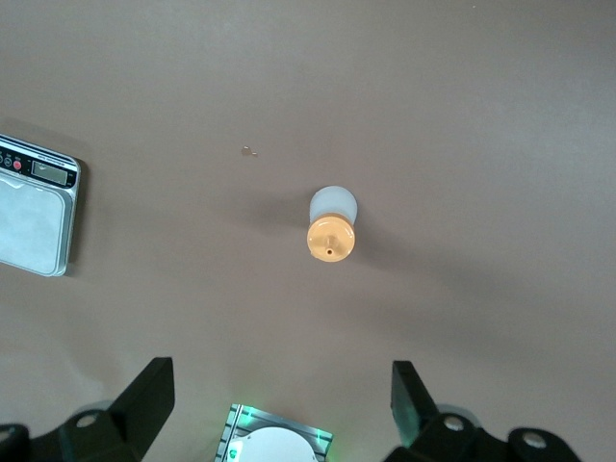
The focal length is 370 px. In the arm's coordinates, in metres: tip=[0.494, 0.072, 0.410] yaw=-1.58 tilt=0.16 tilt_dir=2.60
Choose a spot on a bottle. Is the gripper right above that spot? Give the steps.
Bottle: pixel (333, 225)
Where the gripper would land: (317, 227)
Error right in the picture ≈ 0.017 m
Error up in the picture ≈ 0.003 m
Picture right, in the arm's axes = (cos(yaw), sin(yaw)) = (cos(-1.58), sin(-1.58)) = (-0.009, -1.000)
Picture up, in the arm's axes = (-sin(yaw), cos(yaw)) = (1.000, -0.009)
Move = error right × picture right + error up × picture up = 0.017 × (-0.009, -1.000) + 0.003 × (1.000, -0.009) = (0.003, -0.017) m
Goal = tip + move = (0.494, 0.072) + (0.003, -0.017) = (0.497, 0.055) m
Distance to move = √(0.003² + (-0.017)²) = 0.017 m
Lined up (within 0.02 m)? 0.017 < 0.02, so yes
